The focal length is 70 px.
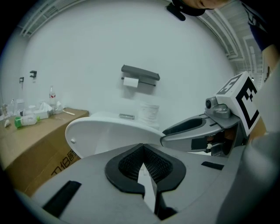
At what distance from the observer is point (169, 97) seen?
58.8 centimetres

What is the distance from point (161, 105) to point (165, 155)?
1.840 ft

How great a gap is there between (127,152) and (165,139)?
68 mm

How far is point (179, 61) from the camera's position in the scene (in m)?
0.49

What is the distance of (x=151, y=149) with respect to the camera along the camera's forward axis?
0.278 ft

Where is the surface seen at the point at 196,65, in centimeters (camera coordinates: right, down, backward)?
(60.7, -51.7, -52.1)

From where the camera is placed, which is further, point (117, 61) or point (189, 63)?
point (189, 63)

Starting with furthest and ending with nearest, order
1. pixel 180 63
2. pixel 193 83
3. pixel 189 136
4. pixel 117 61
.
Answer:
1. pixel 193 83
2. pixel 180 63
3. pixel 117 61
4. pixel 189 136

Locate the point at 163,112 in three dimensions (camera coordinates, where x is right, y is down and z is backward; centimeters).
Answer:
(20.7, 0.9, -61.6)

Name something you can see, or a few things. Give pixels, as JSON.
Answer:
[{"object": "lid", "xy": [109, 133]}]

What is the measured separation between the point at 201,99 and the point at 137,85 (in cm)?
77.9

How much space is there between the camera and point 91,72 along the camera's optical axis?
43.4 cm

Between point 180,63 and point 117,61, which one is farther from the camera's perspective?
point 180,63

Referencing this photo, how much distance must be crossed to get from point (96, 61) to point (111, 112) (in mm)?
468

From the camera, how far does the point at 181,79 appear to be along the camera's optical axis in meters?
0.55

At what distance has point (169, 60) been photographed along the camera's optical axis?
0.48 m

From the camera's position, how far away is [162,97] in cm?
58.0

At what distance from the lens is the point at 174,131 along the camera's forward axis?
0.14 metres
